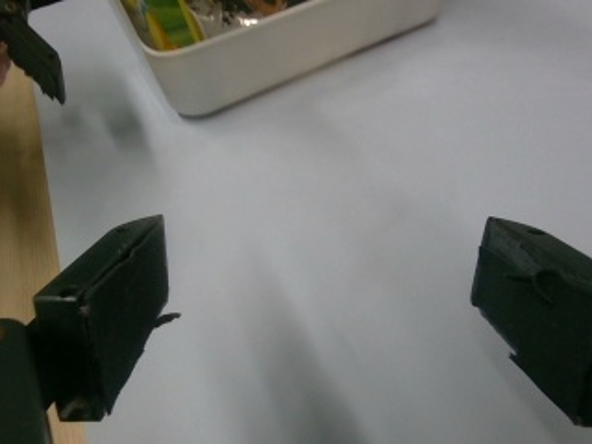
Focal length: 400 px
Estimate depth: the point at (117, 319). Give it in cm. 7
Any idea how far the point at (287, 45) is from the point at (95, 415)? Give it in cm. 23
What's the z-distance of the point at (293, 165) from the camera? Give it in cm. 22
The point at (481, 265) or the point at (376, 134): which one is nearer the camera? point at (481, 265)
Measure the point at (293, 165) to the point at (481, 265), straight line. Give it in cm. 14
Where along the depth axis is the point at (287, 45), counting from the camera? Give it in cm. 24
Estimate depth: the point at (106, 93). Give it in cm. 30
